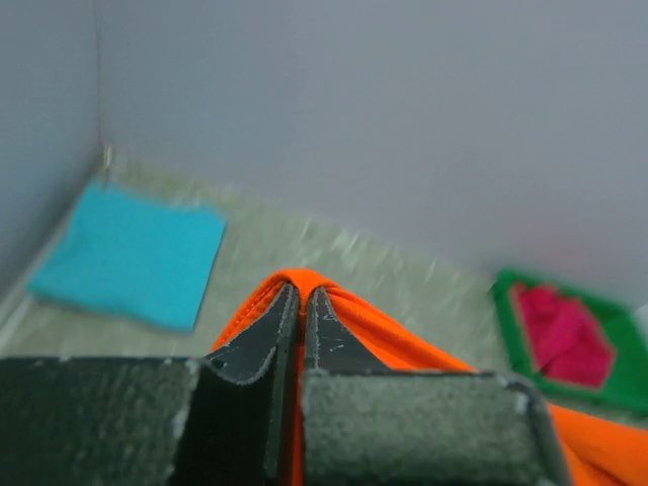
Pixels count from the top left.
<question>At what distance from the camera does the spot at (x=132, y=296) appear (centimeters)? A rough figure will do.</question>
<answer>54 cm.</answer>
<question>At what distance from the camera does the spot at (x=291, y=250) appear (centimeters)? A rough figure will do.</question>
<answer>72 cm.</answer>
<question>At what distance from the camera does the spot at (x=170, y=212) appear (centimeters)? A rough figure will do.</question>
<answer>65 cm.</answer>
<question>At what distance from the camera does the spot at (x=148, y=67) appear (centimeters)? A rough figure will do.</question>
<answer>60 cm.</answer>
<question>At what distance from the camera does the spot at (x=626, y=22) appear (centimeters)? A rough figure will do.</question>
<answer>50 cm.</answer>
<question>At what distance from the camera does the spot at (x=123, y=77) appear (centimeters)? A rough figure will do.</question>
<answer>61 cm.</answer>
